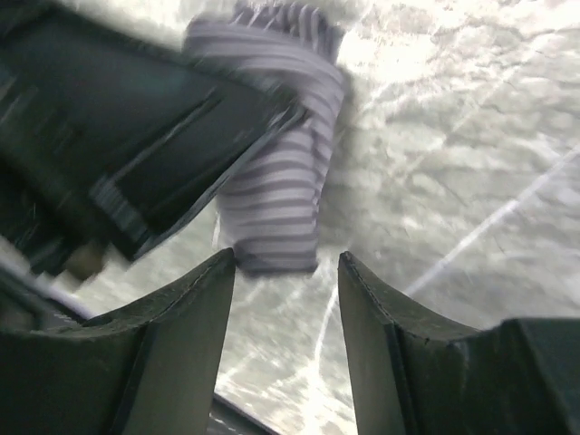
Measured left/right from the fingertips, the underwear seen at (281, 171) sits 0.1 cm to the left.
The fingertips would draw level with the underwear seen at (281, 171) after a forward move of 2.2 cm.
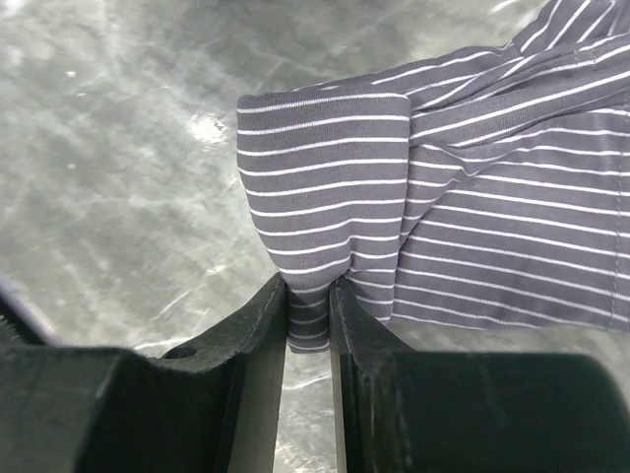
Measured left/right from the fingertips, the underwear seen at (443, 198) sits 5.0 cm to the right.
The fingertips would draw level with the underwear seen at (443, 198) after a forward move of 2.1 cm.
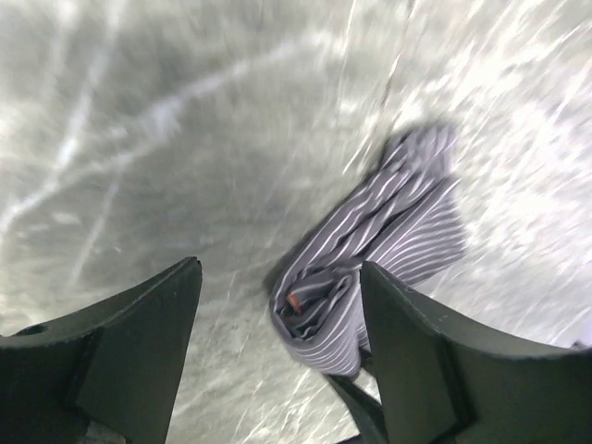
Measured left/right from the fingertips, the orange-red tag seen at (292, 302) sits 0.5 cm to the right.
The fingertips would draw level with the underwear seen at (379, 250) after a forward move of 5.0 cm.
